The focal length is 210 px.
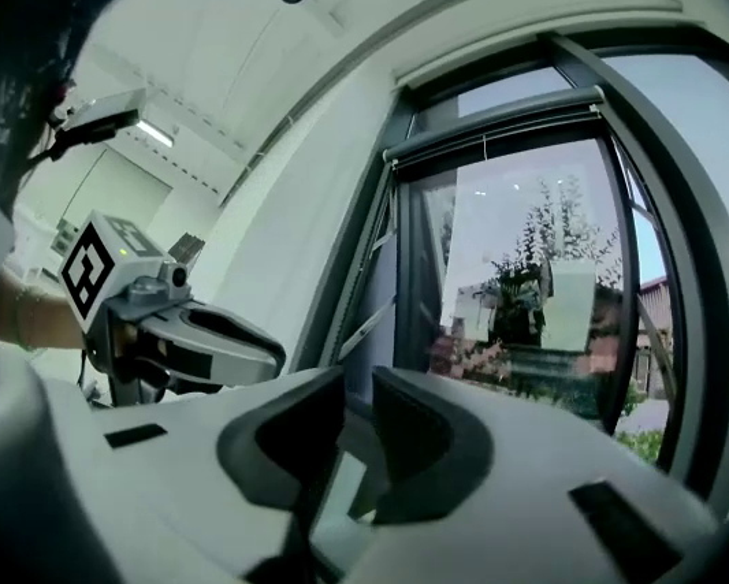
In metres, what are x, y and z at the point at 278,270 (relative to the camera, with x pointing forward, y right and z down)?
(0.451, -0.198, -0.048)

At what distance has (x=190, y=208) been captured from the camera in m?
2.75

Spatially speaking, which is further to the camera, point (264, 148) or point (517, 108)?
point (264, 148)

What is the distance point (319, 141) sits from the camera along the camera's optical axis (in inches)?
19.36

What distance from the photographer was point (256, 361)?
130mm

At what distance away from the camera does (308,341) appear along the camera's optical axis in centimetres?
50.3

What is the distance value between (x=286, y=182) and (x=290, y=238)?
0.461 feet

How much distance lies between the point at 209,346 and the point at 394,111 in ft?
3.56

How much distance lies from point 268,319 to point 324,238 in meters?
0.26

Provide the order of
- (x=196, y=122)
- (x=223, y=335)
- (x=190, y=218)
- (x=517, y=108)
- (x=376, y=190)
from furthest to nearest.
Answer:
(x=190, y=218), (x=196, y=122), (x=376, y=190), (x=517, y=108), (x=223, y=335)

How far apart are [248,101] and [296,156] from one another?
1802mm

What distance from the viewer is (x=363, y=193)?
24.06 inches

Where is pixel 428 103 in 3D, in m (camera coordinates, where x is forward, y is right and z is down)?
(0.860, 0.378, -1.047)

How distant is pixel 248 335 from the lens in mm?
171

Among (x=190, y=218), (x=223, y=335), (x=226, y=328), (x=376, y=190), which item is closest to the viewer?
(x=223, y=335)

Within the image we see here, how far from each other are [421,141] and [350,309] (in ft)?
1.82

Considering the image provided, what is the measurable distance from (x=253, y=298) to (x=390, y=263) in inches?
16.03

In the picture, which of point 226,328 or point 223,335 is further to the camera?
point 226,328

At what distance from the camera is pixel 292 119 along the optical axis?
1.32 meters

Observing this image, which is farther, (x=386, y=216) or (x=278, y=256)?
(x=386, y=216)

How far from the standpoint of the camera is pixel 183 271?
14.7 centimetres

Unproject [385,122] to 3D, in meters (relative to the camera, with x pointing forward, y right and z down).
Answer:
(0.713, 0.095, -0.722)

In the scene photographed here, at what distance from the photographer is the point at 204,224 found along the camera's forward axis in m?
2.96
